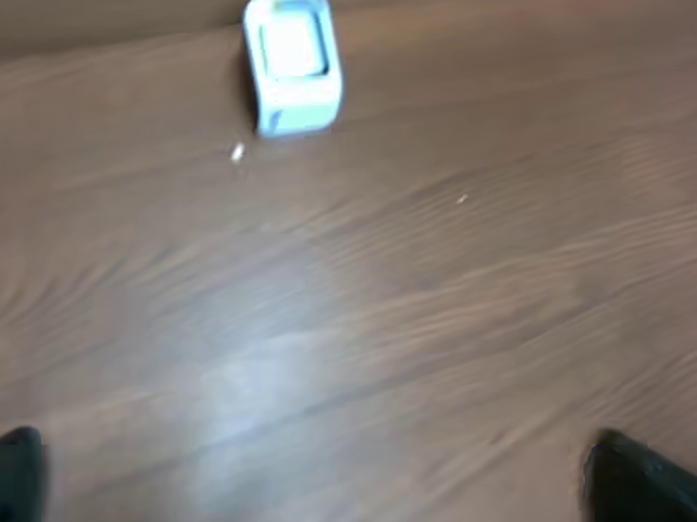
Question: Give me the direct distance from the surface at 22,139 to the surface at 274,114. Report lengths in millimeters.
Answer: 257 millimeters

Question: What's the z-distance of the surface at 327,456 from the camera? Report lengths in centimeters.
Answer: 49.0 centimeters

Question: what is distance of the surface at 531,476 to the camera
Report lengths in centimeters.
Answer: 53.7 centimeters

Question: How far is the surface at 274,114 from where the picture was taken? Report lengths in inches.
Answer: 22.1 inches

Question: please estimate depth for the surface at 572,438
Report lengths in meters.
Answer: 0.563 meters

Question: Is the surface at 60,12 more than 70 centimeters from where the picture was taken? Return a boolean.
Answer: False

